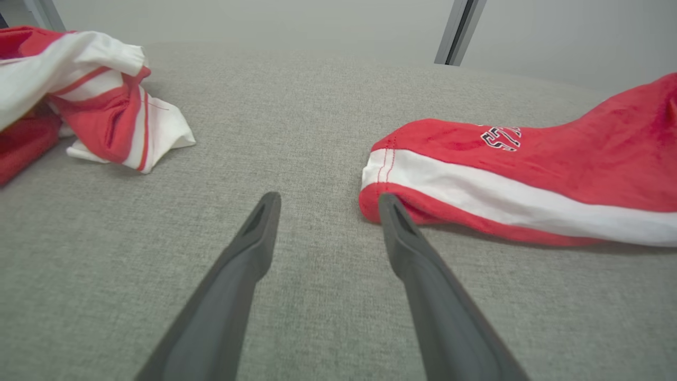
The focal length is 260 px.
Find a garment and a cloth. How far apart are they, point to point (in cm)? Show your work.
Garment: at (567, 184), depth ≈ 15.1 cm
Cloth: at (78, 69), depth ≈ 14.5 cm
Gap across the image ≈ 29.9 cm
Depth gap = 15.1 − 14.5 = 0.6 cm
Straight-line distance = √(gap across the image² + depth gap²) = √(29.9² + 0.6²) = 29.9 cm
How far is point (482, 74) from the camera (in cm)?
33.3
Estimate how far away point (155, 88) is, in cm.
24.9
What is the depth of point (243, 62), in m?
0.308
